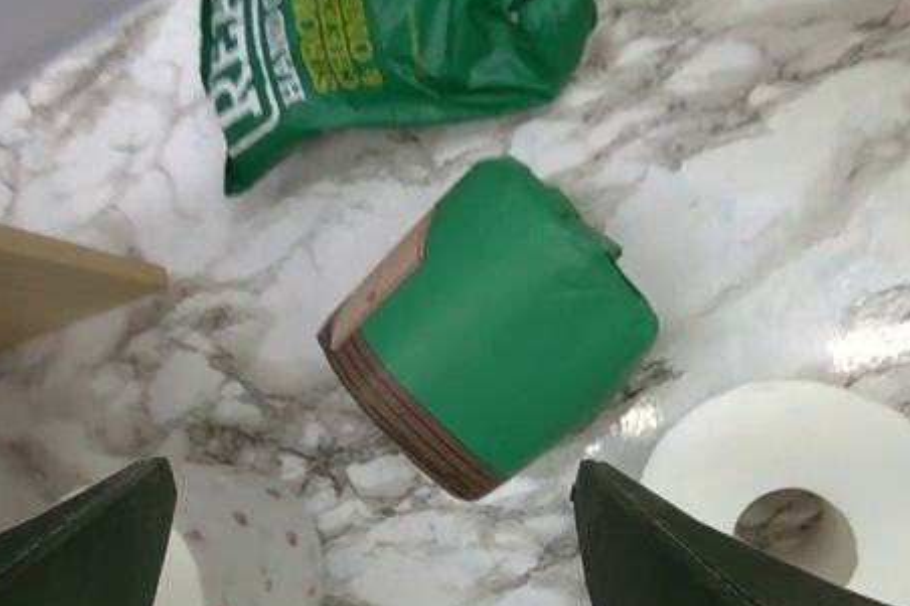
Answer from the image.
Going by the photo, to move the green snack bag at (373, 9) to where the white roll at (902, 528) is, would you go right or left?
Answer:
right
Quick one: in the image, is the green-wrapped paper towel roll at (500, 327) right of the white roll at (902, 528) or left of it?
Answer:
left
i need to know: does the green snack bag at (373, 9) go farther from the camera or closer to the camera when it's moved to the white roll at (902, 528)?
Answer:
closer
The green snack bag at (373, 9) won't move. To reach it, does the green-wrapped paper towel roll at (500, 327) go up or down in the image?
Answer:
up
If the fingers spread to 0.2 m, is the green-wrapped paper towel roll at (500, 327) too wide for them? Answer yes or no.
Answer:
no
